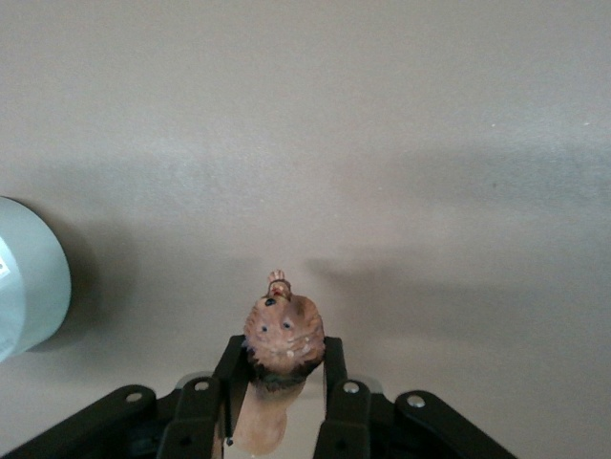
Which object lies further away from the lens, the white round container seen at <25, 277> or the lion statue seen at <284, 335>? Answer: The farther one is the white round container.
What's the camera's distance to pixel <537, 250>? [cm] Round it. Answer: About 21cm from the camera.
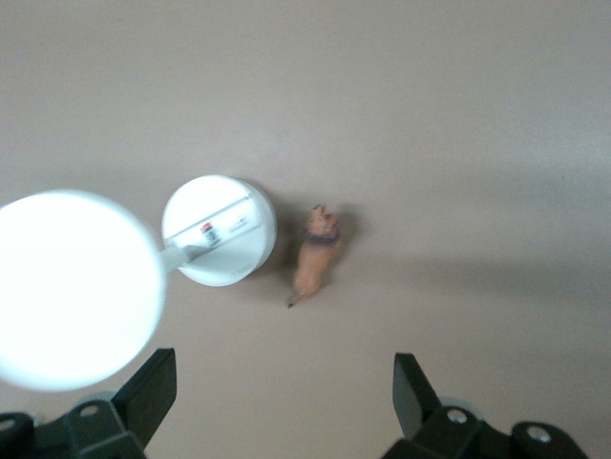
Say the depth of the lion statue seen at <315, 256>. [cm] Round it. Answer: The camera is 34cm from the lion statue seen at <315, 256>.
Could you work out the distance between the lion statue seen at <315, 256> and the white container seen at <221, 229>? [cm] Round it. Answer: Best guess: 12cm.
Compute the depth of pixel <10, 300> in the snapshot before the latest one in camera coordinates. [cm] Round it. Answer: Looks like 23cm.
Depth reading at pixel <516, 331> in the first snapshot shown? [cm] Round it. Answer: Depth: 22cm.
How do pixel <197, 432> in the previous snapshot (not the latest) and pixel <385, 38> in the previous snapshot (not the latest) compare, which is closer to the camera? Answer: It's pixel <197, 432> in the previous snapshot (not the latest).
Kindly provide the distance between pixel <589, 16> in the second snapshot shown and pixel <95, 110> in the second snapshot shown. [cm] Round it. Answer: It comes to 52cm.
